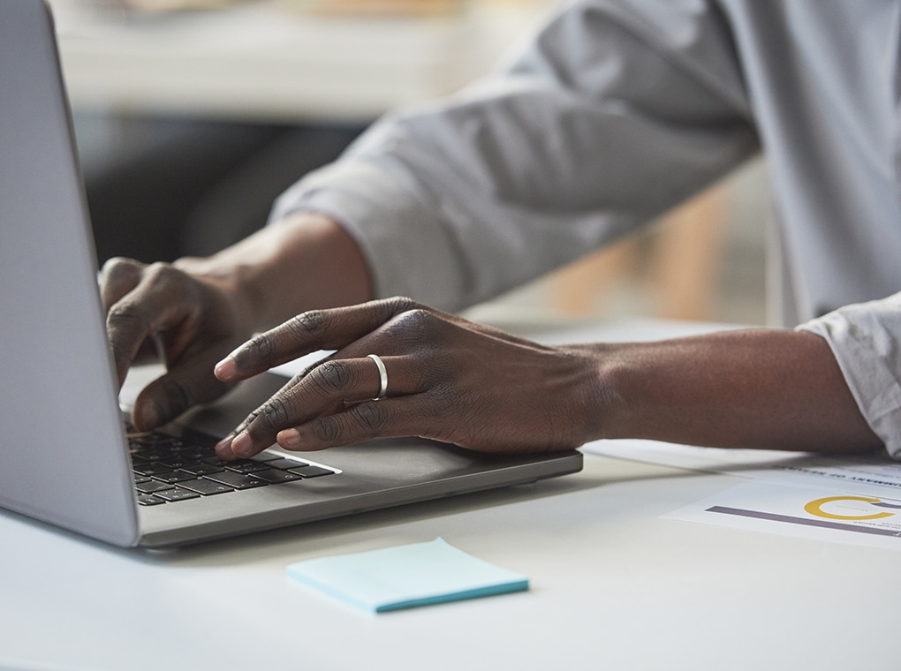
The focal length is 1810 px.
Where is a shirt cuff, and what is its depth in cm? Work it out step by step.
Position in the image: (385, 229)
Endpoints: (311, 173), (464, 294)
Apparent span = √((464 - 311)² + (294 - 173)²) = 195 px
Physical span ≈ 13.0 cm
Distance from the camera = focal length · physical span / apparent span = 1810 · 13.0 / 195 = 120.7 cm
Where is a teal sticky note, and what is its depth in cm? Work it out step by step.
Position in the image: (406, 576)
Endpoints: (289, 576), (527, 578)
Apparent span = √((527 - 289)² + (578 - 576)²) = 238 px
Physical span ≈ 9.4 cm
Distance from the camera = focal length · physical span / apparent span = 1810 · 9.4 / 238 = 71.5 cm
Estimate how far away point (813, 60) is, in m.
1.194
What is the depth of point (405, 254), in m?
1.199
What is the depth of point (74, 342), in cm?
70.0
